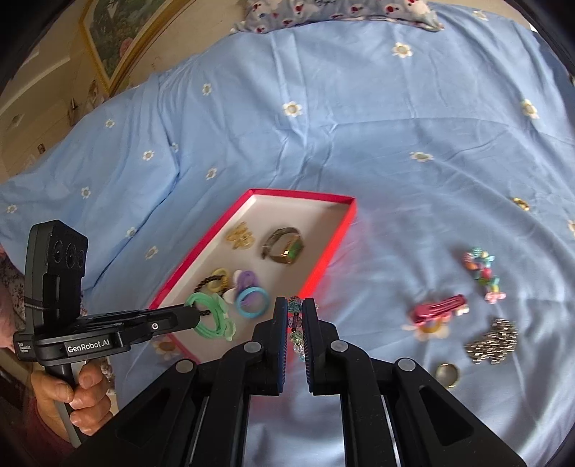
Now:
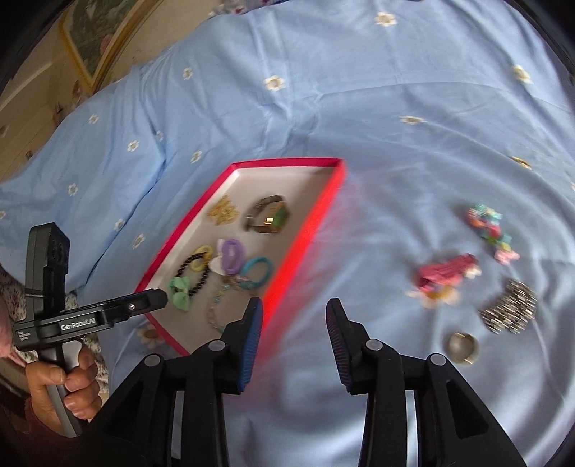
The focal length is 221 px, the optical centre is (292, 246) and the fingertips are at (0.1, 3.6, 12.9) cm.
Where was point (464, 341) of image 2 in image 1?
[449, 369]
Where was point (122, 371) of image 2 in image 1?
[136, 380]
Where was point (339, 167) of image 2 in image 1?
[350, 205]
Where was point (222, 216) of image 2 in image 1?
[240, 241]
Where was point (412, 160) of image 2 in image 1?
[418, 201]
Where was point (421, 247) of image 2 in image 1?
[419, 286]
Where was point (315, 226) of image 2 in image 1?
[327, 261]
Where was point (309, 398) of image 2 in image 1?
[316, 410]
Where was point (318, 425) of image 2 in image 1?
[323, 432]
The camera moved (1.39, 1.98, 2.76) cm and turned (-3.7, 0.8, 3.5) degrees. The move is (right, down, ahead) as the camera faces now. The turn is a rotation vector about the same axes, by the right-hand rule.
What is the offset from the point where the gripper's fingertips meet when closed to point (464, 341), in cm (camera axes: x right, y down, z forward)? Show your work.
Same point in image 1: (449, 369)
Lens distortion: too large to triangulate
Estimated depth: about 11.0 cm
Right of the camera: about 12.2 cm
Down from the camera: about 6.8 cm
Offset = (right, down, depth) - fingertips = (12.2, 6.8, 11.0) - (0.1, 3.6, 12.9) = (12.1, 3.2, -1.9) cm
Would the fingertips close on that exact spot? no
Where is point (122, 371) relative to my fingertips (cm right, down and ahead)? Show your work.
Same point in image 1: (136, 380)
Lens distortion: too large to triangulate
Estimated depth: about 18.7 cm
Right of the camera: about -22.1 cm
Down from the camera: about 16.4 cm
Offset = (right, down, depth) - fingertips = (-22.1, 16.4, 18.7) - (0.1, 3.6, 12.9) = (-22.2, 12.8, 5.8) cm
Would the fingertips close on that exact spot? no
